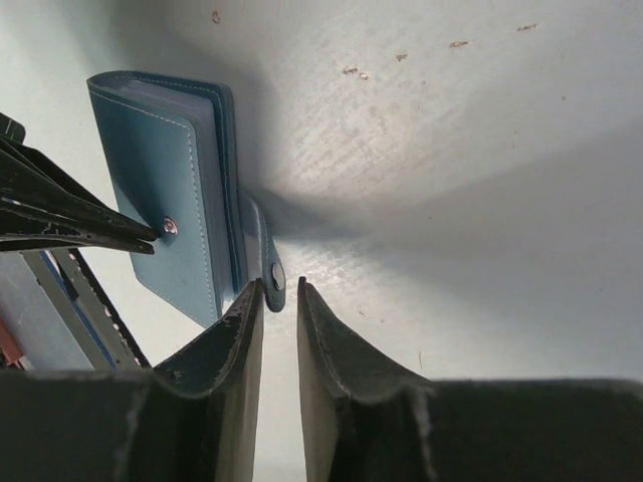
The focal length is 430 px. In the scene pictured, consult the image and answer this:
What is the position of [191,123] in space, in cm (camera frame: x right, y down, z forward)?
(-4.4, -4.0, 14.3)

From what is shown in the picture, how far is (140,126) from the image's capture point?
0.161 meters

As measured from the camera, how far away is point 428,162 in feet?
0.415

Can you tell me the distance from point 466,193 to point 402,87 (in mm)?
34

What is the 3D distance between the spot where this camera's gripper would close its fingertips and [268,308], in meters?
0.048

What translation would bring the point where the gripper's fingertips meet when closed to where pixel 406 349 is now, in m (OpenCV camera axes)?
(0.046, 0.023, 0.015)

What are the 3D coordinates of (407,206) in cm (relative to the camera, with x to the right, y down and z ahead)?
(2.6, -1.1, 13.7)

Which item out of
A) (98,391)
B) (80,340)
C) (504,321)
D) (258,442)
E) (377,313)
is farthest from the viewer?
(80,340)

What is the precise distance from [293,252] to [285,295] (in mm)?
25

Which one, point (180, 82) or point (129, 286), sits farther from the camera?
point (129, 286)

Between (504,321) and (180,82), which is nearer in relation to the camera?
(504,321)

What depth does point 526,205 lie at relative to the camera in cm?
11.6

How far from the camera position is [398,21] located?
0.114 meters

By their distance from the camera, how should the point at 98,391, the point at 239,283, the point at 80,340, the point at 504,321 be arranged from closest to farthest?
the point at 98,391
the point at 504,321
the point at 239,283
the point at 80,340

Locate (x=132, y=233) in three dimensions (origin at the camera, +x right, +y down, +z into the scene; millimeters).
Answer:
(-79, -3, 175)

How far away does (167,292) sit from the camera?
21.0 centimetres

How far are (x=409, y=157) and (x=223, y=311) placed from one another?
0.106m

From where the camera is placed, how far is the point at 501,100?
10.9 cm

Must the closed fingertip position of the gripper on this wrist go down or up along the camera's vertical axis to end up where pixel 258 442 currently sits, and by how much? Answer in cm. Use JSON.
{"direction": "down", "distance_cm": 11.3}

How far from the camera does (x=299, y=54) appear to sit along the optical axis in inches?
5.31

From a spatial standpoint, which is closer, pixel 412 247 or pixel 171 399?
pixel 171 399

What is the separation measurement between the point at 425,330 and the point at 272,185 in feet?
0.253

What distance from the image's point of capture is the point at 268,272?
0.598ft

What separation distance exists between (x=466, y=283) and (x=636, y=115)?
61 millimetres

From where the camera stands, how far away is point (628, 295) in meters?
0.112

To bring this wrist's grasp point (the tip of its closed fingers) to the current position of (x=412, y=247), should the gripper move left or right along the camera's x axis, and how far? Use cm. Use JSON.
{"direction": "right", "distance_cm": 4.4}

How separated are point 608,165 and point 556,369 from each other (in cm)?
6.2
